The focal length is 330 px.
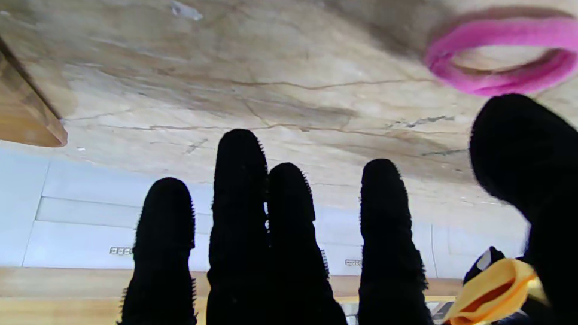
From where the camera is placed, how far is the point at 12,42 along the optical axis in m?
0.131

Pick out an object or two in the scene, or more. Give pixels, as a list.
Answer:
- pink ring (510, 48)

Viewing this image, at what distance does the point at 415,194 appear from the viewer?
339 millimetres

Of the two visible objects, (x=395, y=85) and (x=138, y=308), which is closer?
(x=138, y=308)

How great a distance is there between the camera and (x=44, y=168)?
38.5cm

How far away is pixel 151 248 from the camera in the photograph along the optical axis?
4.33 inches

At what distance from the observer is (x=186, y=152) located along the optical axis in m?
0.279

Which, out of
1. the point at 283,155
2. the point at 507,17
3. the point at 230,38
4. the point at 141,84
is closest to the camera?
the point at 507,17

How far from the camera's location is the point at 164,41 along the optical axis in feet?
0.387

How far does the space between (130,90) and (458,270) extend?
0.717 meters

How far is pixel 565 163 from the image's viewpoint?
0.059 metres

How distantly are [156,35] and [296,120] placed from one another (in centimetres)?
8.3

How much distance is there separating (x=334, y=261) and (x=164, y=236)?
0.469 m

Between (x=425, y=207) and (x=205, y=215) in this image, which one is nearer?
(x=425, y=207)

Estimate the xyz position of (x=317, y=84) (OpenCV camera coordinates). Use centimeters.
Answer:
(1.2, -3.2, 13.5)

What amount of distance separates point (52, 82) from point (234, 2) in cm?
12.5

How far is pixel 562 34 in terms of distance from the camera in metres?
0.086

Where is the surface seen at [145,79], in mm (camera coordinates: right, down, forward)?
(-65, -38, 150)
